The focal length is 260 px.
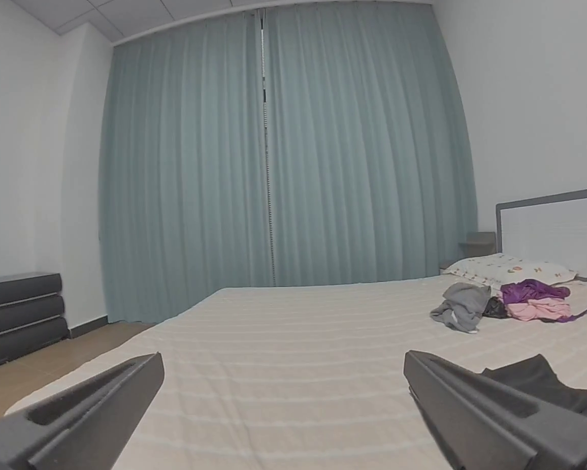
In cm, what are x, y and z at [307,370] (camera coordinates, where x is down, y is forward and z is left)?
(33.6, 61.2, -3.7)

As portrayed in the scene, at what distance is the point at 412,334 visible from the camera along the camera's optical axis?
771mm

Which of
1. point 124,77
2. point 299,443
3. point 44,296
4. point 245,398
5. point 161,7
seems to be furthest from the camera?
point 124,77

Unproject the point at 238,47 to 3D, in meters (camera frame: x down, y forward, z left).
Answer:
(-1.686, 2.022, 0.484)

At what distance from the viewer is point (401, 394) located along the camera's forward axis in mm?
473

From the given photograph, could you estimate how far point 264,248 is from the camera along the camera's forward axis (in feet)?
6.602

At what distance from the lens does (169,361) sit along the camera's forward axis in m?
0.649

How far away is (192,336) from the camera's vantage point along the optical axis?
0.850 metres

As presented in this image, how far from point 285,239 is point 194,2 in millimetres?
2331

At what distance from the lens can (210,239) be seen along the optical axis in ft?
6.672

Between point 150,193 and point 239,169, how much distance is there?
816 millimetres

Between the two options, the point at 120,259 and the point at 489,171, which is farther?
the point at 120,259

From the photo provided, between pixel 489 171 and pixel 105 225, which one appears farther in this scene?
pixel 105 225

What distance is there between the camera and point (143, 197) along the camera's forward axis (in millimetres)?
2072

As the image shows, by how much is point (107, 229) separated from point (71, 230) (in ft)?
1.132

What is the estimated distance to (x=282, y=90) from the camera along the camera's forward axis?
6.562 feet

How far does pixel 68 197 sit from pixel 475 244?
3292 mm

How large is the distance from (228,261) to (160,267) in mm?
613

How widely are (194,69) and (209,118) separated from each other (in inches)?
21.66

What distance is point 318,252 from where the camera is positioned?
1.995 m

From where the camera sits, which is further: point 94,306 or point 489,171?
point 94,306

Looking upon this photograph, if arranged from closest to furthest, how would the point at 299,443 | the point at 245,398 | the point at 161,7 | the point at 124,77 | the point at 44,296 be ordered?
1. the point at 299,443
2. the point at 245,398
3. the point at 44,296
4. the point at 161,7
5. the point at 124,77

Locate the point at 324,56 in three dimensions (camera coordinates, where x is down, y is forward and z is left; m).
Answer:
(-1.527, 1.983, -0.272)
